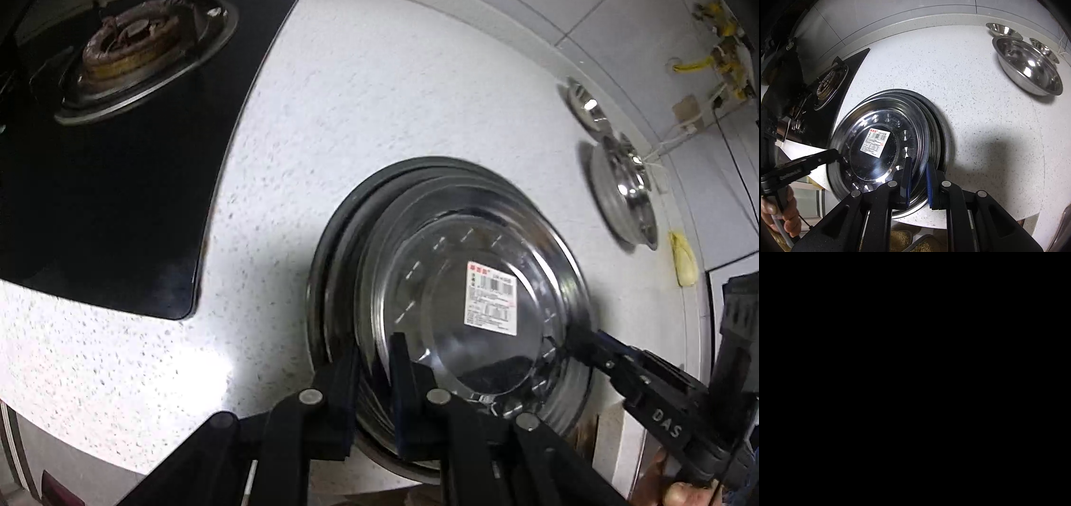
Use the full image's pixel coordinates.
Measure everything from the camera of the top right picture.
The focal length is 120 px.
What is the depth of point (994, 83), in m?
0.18
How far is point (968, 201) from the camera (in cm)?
6.3
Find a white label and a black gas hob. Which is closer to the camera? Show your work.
White label: at (877, 143), depth ≈ 17.4 cm
Black gas hob: at (827, 85), depth ≈ 33.0 cm
Compare the depths: 17.4 < 33.0
Answer: white label
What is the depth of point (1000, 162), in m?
0.14
